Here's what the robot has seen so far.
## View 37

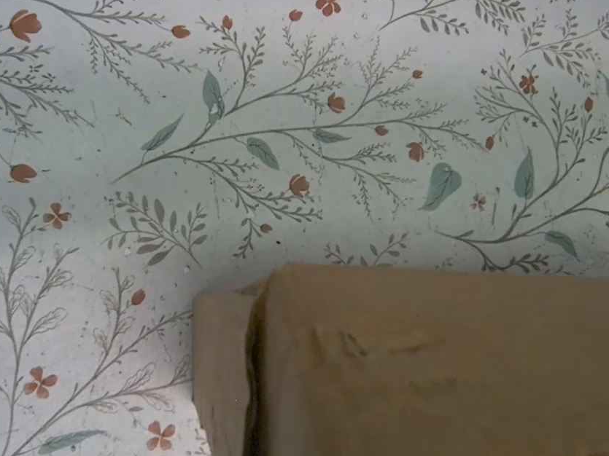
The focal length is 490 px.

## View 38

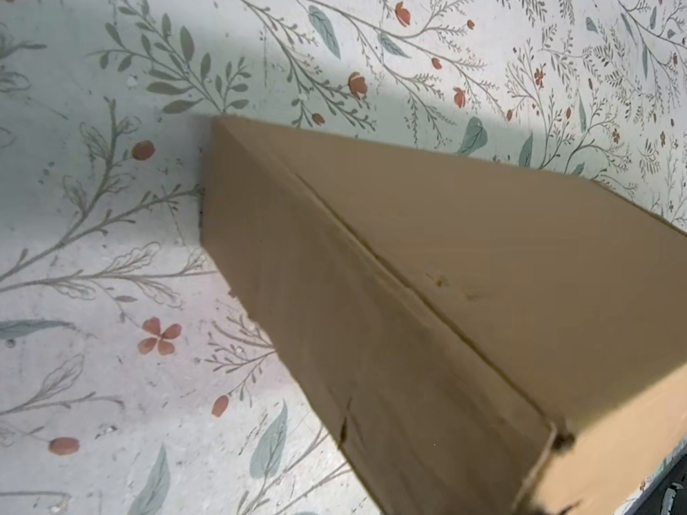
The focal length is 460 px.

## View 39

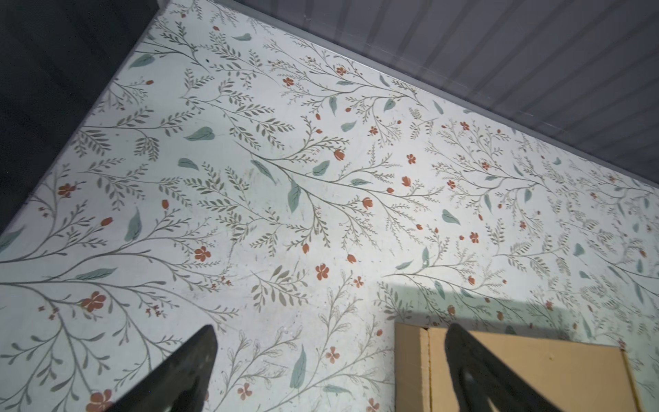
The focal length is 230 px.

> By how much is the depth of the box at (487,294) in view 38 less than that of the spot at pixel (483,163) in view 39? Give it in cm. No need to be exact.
29cm.
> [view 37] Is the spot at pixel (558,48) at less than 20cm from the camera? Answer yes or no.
No.
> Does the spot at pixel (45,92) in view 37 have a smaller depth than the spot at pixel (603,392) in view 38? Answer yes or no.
No.
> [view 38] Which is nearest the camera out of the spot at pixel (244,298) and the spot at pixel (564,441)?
The spot at pixel (564,441).
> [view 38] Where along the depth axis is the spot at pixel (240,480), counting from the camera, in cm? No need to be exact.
22cm.
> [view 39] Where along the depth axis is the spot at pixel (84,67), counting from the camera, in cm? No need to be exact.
27cm.
